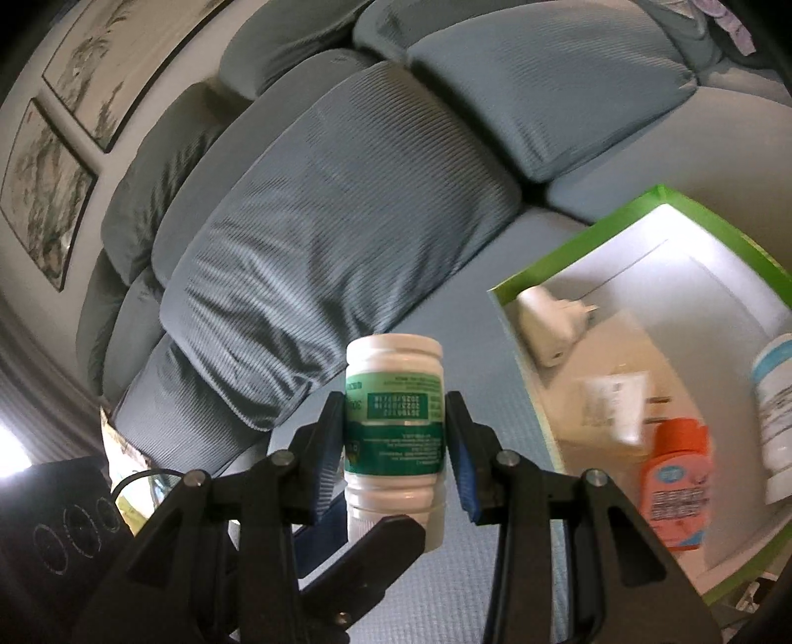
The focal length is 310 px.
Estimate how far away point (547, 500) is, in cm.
5.8
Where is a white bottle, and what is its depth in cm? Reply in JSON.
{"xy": [394, 444], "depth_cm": 9.3}
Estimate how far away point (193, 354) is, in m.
0.481
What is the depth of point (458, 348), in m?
0.332
